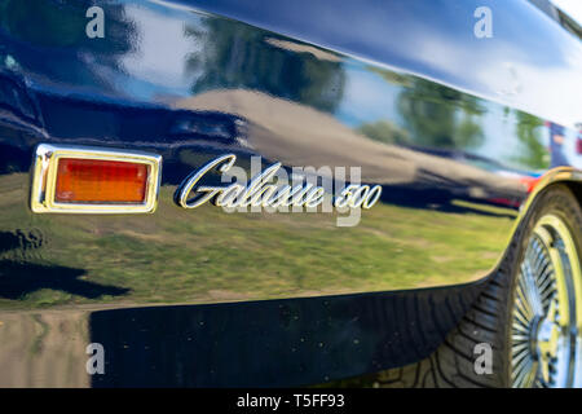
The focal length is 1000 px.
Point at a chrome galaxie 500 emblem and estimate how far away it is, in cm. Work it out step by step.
Position in the image: (268, 190)
Edge pixels: (180, 185), (379, 196)
Apparent size = √((379 − 180)² + (196 − 185)²) = 199 px
Real size ≈ 19.9 cm
Distance from the camera = focal length × real size ÷ apparent size = 1000 × 19.9 ÷ 199 = 100.0 cm
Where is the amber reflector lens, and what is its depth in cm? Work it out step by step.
Position in the image: (100, 181)
Edge pixels: (57, 180), (146, 183)
Apparent size = √((146 − 57)² + (183 − 180)²) = 89 px
Real size ≈ 8.1 cm
Distance from the camera = focal length × real size ÷ apparent size = 1000 × 8.1 ÷ 89 = 91.0 cm
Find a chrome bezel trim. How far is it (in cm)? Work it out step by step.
Position in the image: (88, 153)
Edge pixels: (32, 177), (159, 181)
Apparent size = √((159 − 32)² + (181 − 177)²) = 127 px
Real size ≈ 11.0 cm
Distance from the camera = focal length × real size ÷ apparent size = 1000 × 11.0 ÷ 127 = 86.6 cm
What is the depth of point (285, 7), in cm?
100.3
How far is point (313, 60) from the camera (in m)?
1.023
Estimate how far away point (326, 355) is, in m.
1.142
